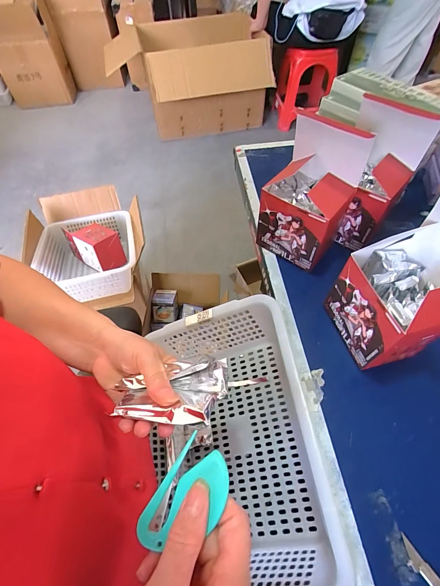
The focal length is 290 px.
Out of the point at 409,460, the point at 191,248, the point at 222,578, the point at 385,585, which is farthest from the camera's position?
the point at 191,248

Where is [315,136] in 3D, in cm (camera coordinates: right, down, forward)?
(12.5, -20.4, 37.8)

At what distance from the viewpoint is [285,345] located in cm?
39.4

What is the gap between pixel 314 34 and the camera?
1.72m

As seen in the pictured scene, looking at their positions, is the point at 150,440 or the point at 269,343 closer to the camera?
the point at 150,440

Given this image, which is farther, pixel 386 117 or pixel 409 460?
pixel 386 117

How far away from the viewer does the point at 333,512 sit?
0.29 m

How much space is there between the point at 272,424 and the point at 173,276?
2.437 feet

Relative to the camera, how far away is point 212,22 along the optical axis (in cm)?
213.8

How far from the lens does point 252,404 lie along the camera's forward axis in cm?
47.5

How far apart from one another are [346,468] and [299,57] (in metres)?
2.32

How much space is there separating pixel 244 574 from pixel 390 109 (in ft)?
1.61

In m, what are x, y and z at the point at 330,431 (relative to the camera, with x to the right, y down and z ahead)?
(0.128, 0.161, 0.337)

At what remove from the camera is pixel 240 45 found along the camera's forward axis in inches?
67.97

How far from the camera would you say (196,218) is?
5.483 feet

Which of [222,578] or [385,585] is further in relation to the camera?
[385,585]

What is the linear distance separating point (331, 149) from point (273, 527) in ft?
1.67

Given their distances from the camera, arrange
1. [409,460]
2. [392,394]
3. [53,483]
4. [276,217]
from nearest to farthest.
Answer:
[53,483] < [409,460] < [392,394] < [276,217]

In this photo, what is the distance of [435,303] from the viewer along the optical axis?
267mm

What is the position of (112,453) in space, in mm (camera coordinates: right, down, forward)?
(-106, 160, 288)

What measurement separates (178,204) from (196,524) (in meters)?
1.75

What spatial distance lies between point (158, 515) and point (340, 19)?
2.27m

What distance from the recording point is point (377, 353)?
0.33m
